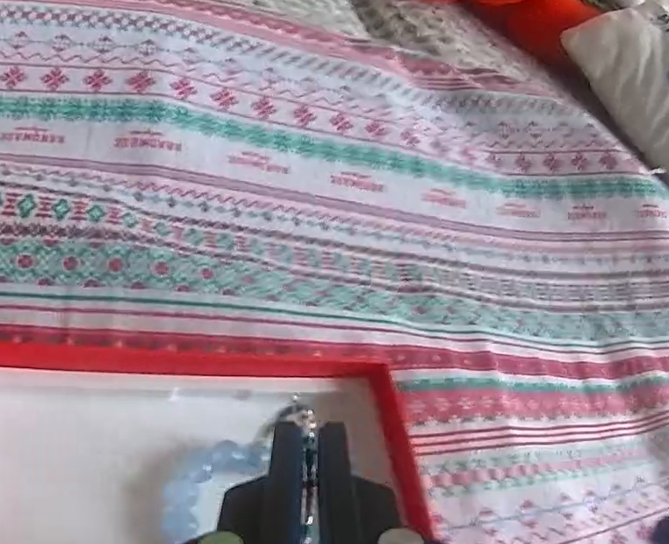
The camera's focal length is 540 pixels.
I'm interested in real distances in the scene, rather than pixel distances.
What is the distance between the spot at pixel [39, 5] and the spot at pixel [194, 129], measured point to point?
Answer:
Straight line: 158 millimetres.
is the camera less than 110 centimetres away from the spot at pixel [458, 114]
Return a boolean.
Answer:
true
